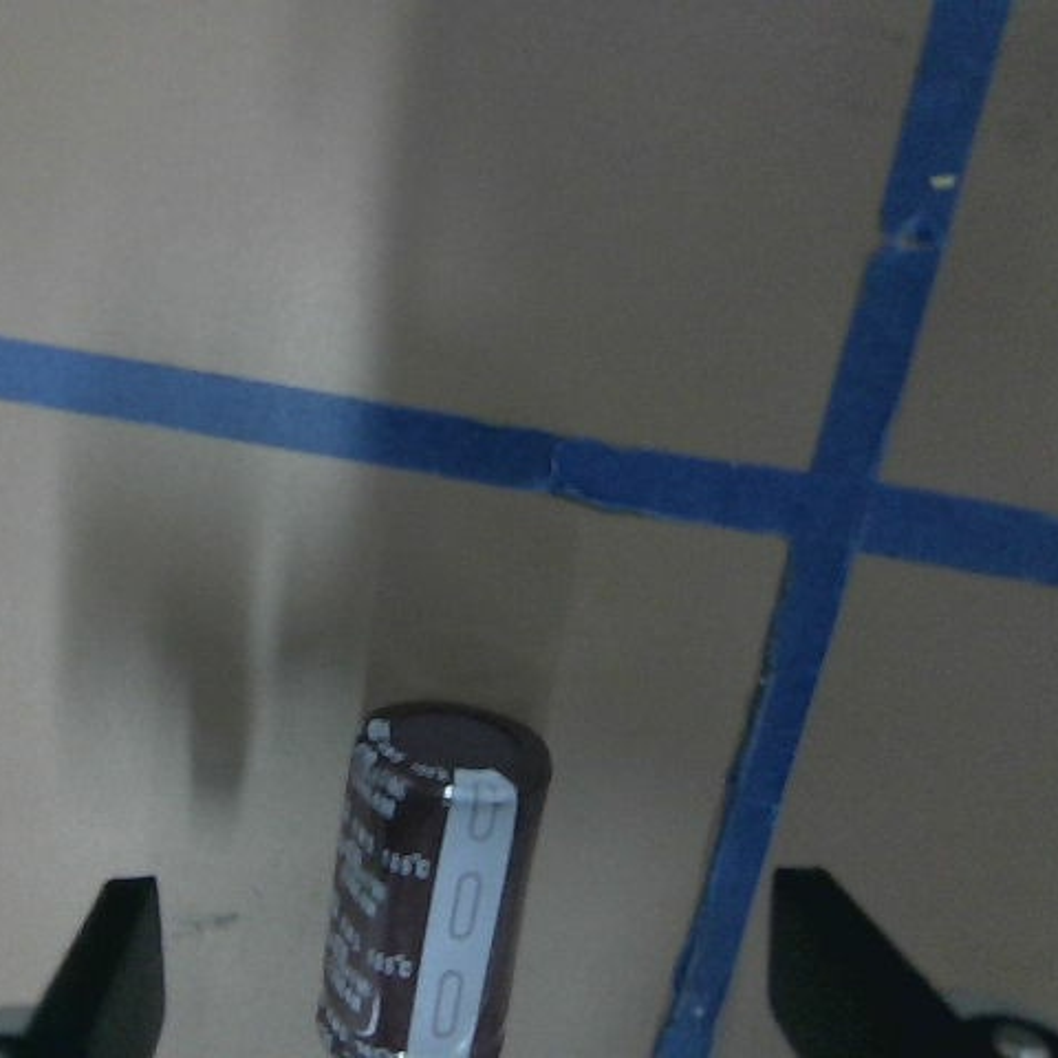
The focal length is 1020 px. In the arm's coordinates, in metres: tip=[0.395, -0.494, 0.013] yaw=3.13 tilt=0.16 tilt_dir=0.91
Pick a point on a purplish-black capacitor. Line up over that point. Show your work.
Purplish-black capacitor: at (448, 781)
Going straight down, the gripper lands at: (457, 898)
Gap right in the picture ≈ -0.001 m
Gap up in the picture ≈ 0.027 m
Picture right, in the arm's axes = (cos(yaw), sin(yaw)) = (cos(3.13), sin(3.13)) = (-1.000, 0.012)
Picture up, in the arm's axes = (-sin(yaw), cos(yaw)) = (-0.012, -1.000)
Move = gap right × picture right + gap up × picture up = -0.001 × (-1.000, 0.012) + 0.027 × (-0.012, -1.000) = (0.001, -0.027) m
Target = tip + move = (0.395, -0.494) + (0.001, -0.027) = (0.396, -0.521) m
Length of the move = √(0.001² + (-0.027)²) = 0.027 m
Lined up before the move (within 0.02 m)? 0.027 ≥ 0.02, so no
